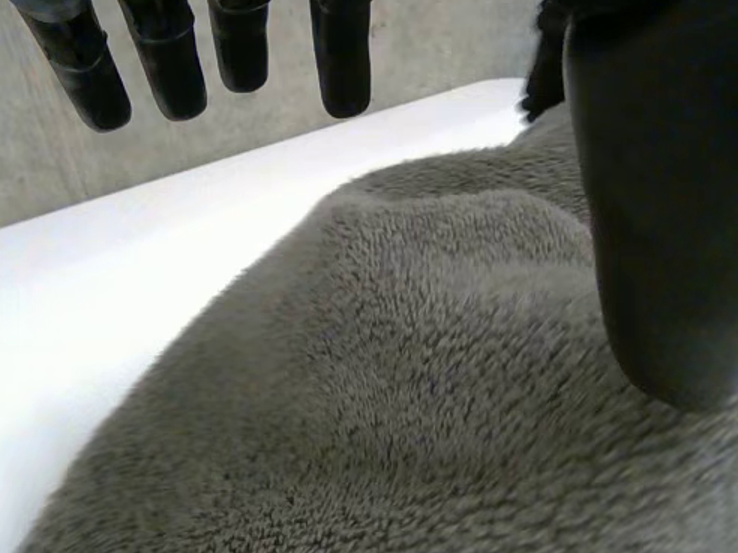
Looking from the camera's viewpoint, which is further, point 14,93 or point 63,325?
point 14,93

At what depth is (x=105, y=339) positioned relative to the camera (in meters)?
0.390

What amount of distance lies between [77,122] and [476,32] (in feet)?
1.965

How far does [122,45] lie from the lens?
583 mm

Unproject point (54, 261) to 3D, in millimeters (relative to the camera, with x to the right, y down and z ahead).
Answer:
(-269, -13, 495)

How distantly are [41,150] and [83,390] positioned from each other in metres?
0.324

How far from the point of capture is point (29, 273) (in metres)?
0.481

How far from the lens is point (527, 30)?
971 millimetres

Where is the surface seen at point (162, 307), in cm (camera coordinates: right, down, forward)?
(-14.7, 2.2, 41.7)

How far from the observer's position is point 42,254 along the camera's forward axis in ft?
1.676

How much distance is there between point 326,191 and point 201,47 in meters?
0.232

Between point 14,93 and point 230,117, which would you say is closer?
point 14,93

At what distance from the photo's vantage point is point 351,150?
0.663 meters

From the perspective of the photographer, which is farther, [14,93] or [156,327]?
[14,93]

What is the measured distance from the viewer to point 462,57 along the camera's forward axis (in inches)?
35.25

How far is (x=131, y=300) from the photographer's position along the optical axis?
1.407ft

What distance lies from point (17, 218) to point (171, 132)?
180 mm
